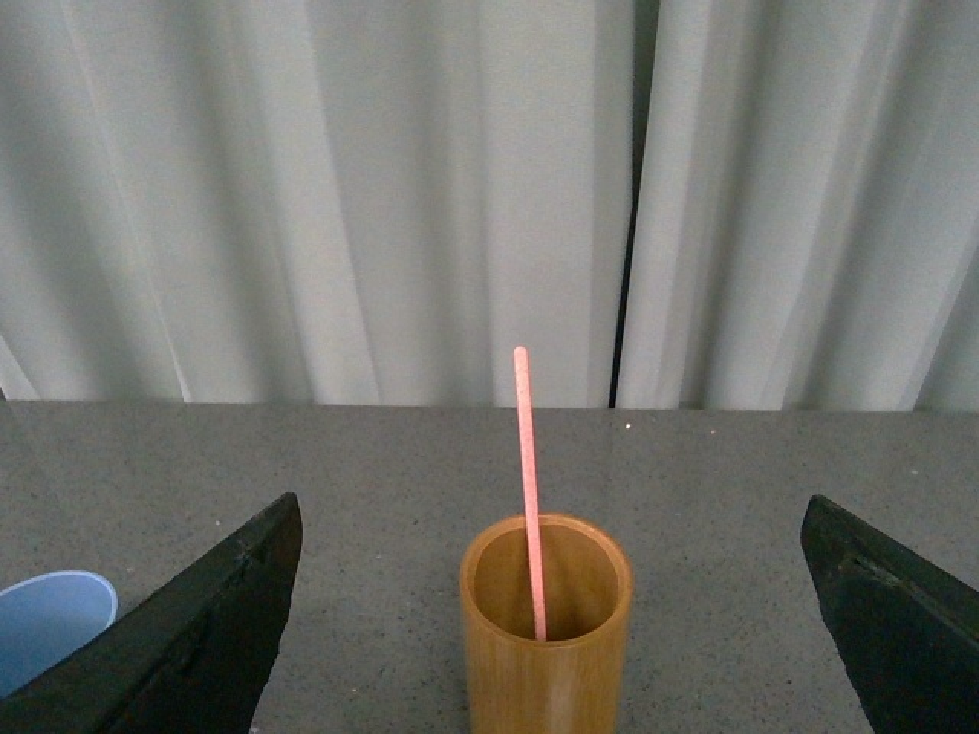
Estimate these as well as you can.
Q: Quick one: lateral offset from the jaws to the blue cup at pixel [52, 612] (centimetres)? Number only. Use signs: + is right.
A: -23.9
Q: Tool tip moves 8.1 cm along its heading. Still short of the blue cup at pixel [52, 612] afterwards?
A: yep
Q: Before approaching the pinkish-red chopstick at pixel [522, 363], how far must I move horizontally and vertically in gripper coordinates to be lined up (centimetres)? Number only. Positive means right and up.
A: 0.7, -7.4
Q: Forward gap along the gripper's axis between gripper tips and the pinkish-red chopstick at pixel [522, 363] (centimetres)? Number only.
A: 18.4
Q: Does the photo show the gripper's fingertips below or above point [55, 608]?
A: above
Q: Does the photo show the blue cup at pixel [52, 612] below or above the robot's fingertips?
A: below
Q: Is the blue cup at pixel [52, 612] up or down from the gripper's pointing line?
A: down
